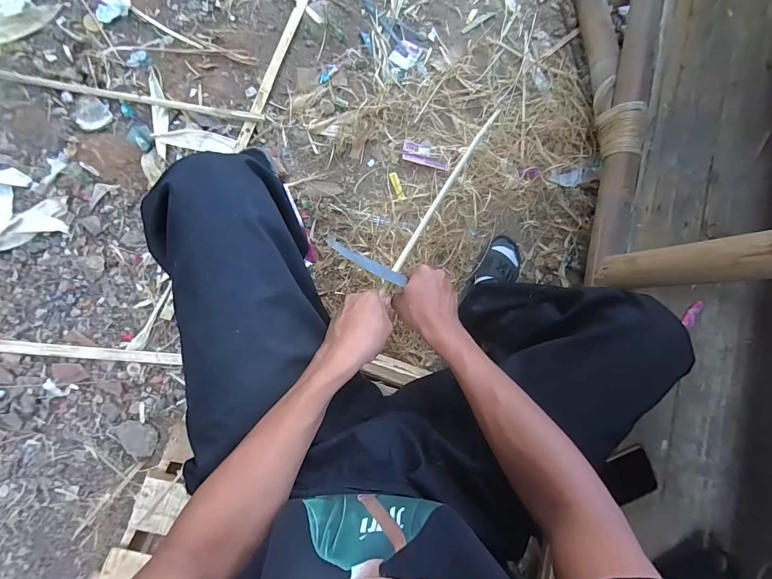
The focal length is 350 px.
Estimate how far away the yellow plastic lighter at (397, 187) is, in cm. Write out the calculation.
Edges: (391, 172), (401, 200)
True span ≈ 7.4 cm
Apparent span = √((401 − 391)² + (200 − 172)²) = 30 px
Distance from the camera = focal length × true span ÷ apparent span = 350 × 7.4 ÷ 30 = 86.3 cm
